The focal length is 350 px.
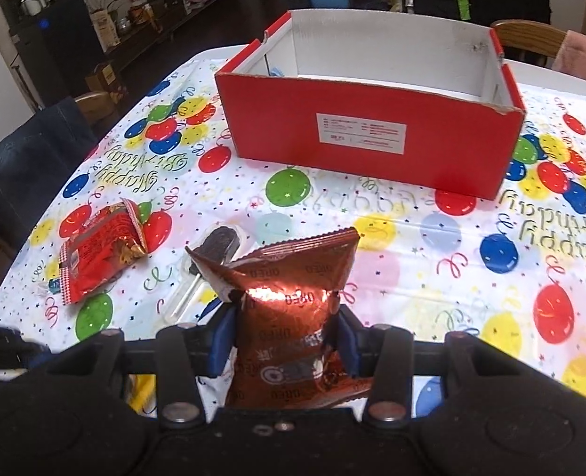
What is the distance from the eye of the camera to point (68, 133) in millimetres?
544

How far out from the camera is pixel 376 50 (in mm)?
422

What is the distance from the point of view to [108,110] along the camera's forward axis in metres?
0.607

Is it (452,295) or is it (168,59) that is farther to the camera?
(168,59)

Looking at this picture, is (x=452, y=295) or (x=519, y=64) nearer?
(x=452, y=295)

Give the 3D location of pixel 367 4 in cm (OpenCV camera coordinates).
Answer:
(66.6, -203.3, 252.7)

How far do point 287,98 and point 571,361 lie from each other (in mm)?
330

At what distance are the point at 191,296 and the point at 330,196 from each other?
15.9 centimetres

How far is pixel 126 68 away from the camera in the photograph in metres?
2.426

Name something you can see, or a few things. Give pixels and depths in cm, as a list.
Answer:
- brown oreo bag [288, 285]: 13.9 cm
- red box [368, 139]: 30.5 cm
- red snack pack [100, 252]: 28.4 cm

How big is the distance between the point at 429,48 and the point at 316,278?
402 mm

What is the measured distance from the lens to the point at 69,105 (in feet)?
1.776

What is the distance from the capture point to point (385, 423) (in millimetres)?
55

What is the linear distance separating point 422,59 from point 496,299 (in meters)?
0.331

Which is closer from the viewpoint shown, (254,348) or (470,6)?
(254,348)

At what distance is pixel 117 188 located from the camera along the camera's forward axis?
1.276 feet

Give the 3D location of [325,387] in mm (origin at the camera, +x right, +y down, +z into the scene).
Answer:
(13, 59, 129)

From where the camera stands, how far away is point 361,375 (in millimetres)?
98
